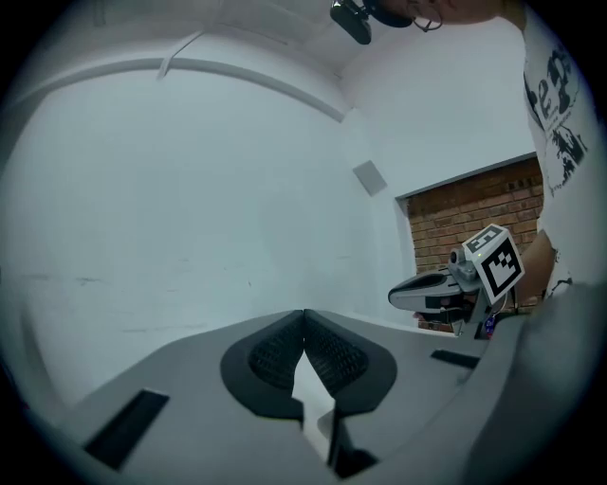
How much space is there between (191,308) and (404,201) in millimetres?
1380

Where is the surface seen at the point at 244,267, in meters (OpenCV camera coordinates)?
(-0.202, 0.087, 0.466)

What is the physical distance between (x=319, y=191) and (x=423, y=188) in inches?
27.07

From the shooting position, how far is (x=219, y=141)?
1.515 feet

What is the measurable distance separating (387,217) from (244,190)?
0.894 meters

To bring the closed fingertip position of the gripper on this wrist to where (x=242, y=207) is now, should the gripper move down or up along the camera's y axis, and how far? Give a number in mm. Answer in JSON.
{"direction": "up", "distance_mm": 178}

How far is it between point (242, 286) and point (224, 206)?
28.6 centimetres

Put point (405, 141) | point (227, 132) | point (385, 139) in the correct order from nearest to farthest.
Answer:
point (227, 132), point (405, 141), point (385, 139)

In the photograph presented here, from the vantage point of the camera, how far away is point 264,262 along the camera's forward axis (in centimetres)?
50.6

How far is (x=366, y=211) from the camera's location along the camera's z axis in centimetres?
92.7

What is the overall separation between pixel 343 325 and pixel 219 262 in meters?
0.457

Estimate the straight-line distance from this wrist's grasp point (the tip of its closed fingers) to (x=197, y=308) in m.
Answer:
0.451

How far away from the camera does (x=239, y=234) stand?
47.3 centimetres

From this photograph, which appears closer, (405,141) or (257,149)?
(257,149)

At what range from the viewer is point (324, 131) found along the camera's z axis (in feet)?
2.744

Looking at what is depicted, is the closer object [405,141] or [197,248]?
[197,248]

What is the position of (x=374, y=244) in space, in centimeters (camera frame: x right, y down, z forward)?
(48.1, 1.8, 91.6)

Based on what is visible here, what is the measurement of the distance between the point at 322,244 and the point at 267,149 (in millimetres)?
515

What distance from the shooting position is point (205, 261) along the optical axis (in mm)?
403

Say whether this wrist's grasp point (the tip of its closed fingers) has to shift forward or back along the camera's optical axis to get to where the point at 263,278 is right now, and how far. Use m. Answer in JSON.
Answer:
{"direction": "forward", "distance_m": 0.384}

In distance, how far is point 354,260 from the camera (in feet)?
2.547

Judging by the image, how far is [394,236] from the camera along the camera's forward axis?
862mm

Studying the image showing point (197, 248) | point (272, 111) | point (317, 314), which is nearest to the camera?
point (317, 314)

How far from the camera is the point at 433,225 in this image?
0.797 meters

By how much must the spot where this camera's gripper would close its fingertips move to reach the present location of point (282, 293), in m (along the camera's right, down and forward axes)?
(-0.088, 0.140, 0.412)

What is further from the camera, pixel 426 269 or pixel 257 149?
pixel 426 269

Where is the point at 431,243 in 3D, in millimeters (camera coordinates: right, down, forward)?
(902, 12, 817)
